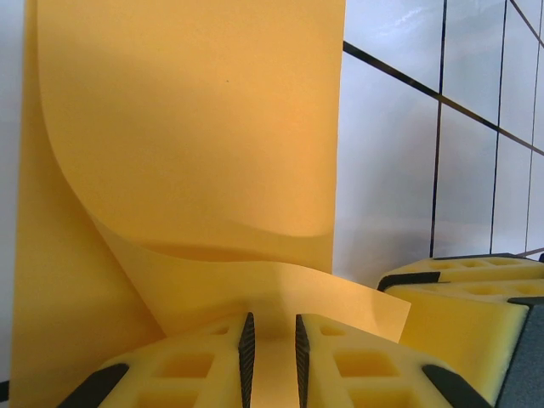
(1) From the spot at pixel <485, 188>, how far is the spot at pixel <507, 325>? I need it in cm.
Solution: 17.8
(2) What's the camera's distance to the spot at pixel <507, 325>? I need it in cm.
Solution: 8.8
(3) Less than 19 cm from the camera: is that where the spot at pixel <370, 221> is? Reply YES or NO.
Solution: YES
